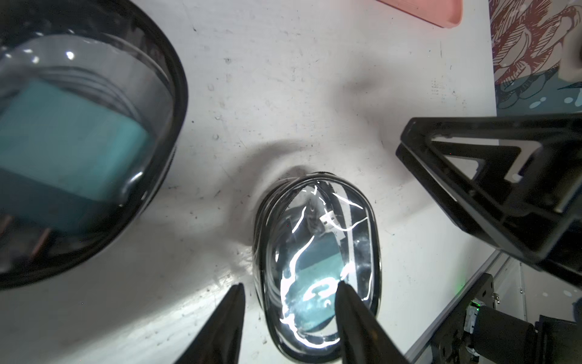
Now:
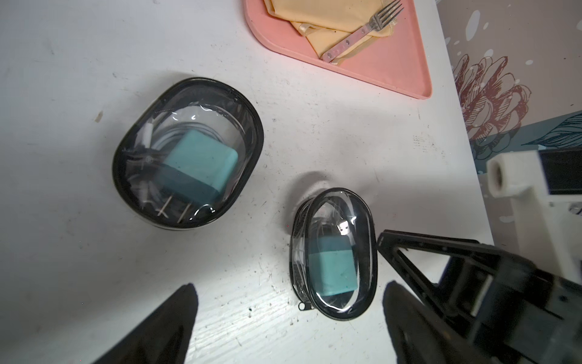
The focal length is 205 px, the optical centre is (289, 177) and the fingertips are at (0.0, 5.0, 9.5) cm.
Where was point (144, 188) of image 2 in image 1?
out of view
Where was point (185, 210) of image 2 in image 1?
[42, 240]
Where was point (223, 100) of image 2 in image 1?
[92, 16]
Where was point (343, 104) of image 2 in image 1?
[341, 34]
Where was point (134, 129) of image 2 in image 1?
out of view
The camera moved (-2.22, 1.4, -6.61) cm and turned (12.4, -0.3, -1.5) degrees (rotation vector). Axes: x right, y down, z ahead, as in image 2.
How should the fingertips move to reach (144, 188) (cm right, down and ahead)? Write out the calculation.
In image 1: out of view, so can't triangulate
Depth by eye: about 12.2 cm
Right of the camera = (x - centre x) * depth / focal length = (144 - 289) * 12.2 / 205 = -8.6 cm
Down from the camera = (y - centre y) * depth / focal length = (188 - 177) * 12.2 / 205 = 0.7 cm
Offset = (right, down, depth) - fingertips = (-8.6, 0.7, 12.2) - (0.0, 5.0, 9.5) = (-8.6, -4.3, 2.7) cm
Between the fingers? no
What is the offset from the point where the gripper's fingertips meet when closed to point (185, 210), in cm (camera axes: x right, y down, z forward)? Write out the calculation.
In image 1: (42, 240)
Lens distortion: small
Without the rotation = (42, 240) rotated by (-12.4, 0.3, 1.5) degrees = (19, 285)
Disparity in x = 19 - 185 = -166 px
Pixels from centre = 19 - 289 = -270 px
Depth = (focal length * move right - pixels from centre * move ahead) / disparity = (205 * (-2.22) - (-270) * (-6.61)) / (-166) = (-455.1 - 1784.7) / (-166) = -2239.8 / (-166) = 13.5 cm
Right of the camera: about -6.8 cm
Down from the camera: about 2.0 cm
Offset = (right, down, depth) - fingertips = (-6.8, 2.0, 13.5) - (0.0, 5.0, 9.5) = (-6.8, -3.0, 4.0) cm
Between the fingers? no
